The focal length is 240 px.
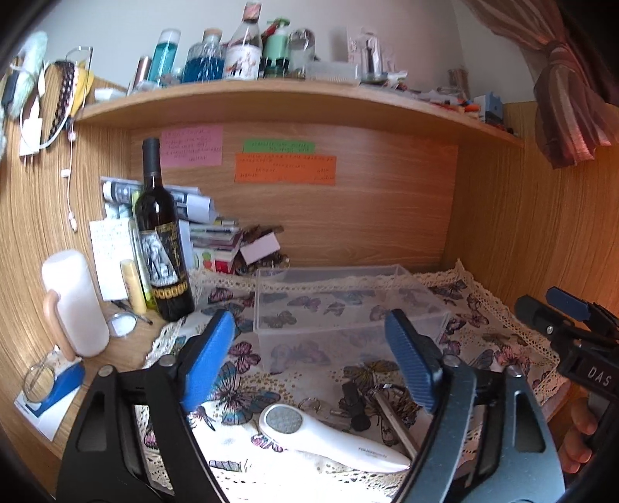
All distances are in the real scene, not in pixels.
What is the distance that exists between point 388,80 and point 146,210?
1.175 ft

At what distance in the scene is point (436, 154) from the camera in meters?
0.47

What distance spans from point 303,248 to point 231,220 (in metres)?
0.17

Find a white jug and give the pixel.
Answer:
(74,306)

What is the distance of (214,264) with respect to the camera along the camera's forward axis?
15.33 inches

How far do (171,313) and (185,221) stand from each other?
151mm

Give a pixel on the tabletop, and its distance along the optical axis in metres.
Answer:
[128,344], 0.263 metres

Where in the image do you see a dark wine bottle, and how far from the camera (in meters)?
(163, 248), 0.293 meters

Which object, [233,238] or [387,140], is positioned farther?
[387,140]

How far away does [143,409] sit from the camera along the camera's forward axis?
16.8 centimetres

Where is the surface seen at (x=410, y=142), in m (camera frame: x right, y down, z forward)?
(0.223, -0.239, 0.455)

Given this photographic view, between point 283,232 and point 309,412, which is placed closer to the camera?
point 309,412

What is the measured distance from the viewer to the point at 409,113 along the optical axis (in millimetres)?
268

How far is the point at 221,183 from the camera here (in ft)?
1.47

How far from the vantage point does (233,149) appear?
427 millimetres

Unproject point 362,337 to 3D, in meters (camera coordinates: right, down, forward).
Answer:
(0.061, 0.102, 0.258)

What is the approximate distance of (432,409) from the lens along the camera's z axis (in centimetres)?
5.7

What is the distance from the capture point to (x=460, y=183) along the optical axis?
47.7 centimetres

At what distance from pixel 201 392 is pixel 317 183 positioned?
17.68 inches

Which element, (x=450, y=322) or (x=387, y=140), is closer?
(x=450, y=322)
